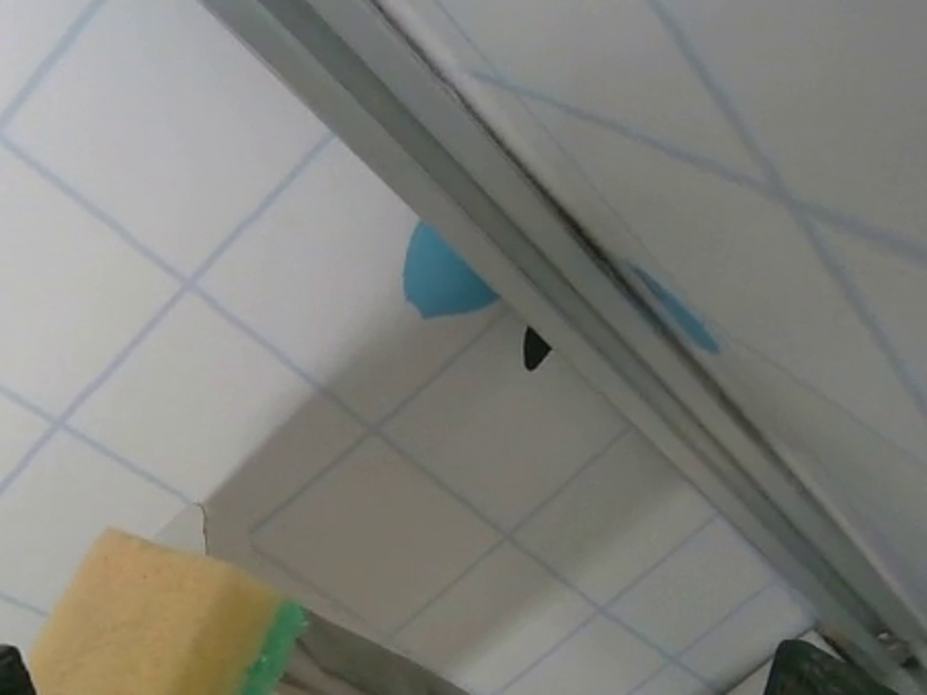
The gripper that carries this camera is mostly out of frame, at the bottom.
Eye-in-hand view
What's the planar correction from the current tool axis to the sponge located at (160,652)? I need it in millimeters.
Left 42 mm, down 31 mm.
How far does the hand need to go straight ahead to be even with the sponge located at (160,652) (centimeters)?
About 3.7 cm.
